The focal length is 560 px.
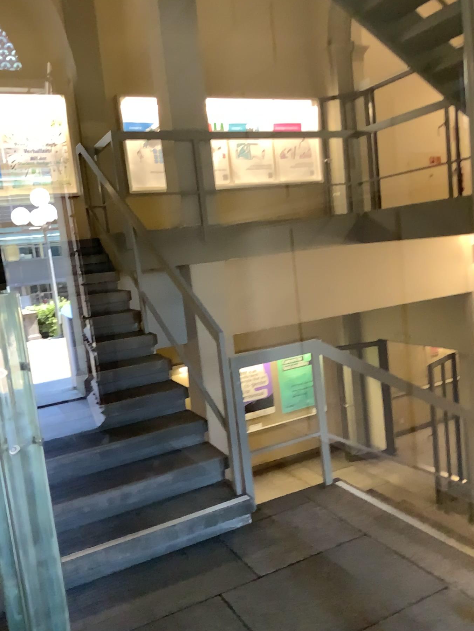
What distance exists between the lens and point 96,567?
2.78 metres

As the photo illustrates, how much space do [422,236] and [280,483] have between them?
1857mm

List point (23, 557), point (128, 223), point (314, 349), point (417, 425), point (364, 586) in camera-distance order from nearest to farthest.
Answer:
point (23, 557), point (364, 586), point (417, 425), point (314, 349), point (128, 223)

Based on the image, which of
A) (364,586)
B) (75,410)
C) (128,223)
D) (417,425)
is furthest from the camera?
(128,223)

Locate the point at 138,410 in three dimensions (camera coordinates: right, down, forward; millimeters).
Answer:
(-641, 618, 3643)

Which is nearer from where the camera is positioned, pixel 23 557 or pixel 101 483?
pixel 23 557

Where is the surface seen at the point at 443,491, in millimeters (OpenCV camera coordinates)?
(998, 851, 2689)

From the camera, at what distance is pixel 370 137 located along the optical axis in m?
2.80

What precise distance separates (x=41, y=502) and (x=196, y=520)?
2.25 m

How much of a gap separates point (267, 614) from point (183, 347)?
69.3 inches

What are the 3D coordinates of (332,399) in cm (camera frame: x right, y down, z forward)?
(59, 51, 340)

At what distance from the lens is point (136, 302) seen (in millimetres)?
4481

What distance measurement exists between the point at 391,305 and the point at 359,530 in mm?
1239

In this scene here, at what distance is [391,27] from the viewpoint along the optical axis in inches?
102

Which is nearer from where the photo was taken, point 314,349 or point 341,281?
point 341,281

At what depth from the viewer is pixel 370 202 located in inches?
108

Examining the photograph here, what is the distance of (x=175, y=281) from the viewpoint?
140 inches

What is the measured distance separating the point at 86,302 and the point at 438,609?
3.48 m

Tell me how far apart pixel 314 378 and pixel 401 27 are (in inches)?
76.1

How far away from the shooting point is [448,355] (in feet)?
8.30

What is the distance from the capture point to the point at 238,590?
8.43ft

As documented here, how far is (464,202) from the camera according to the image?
2.39 metres

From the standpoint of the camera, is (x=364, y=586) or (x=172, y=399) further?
(x=172, y=399)
